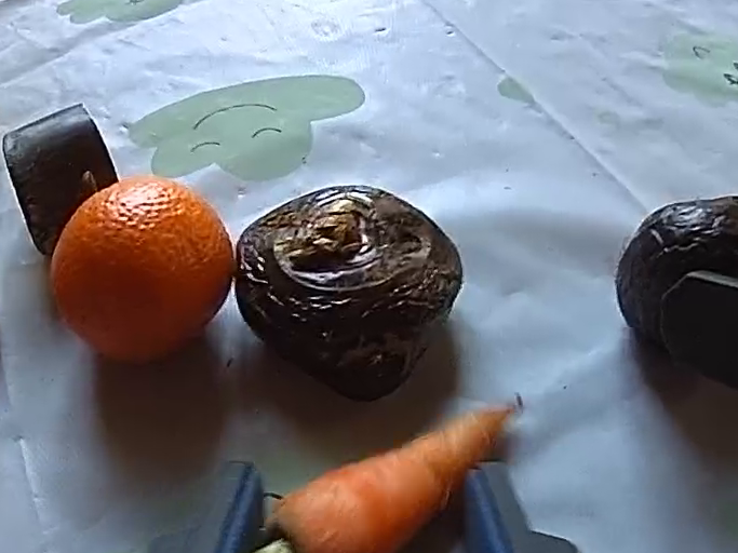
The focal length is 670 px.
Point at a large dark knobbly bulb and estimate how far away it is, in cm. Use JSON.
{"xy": [350, 285], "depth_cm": 12.8}
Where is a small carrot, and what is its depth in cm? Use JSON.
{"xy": [377, 512], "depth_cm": 10.8}
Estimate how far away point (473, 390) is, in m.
0.141
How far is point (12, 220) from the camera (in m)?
0.166
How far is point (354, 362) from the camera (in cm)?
12.8
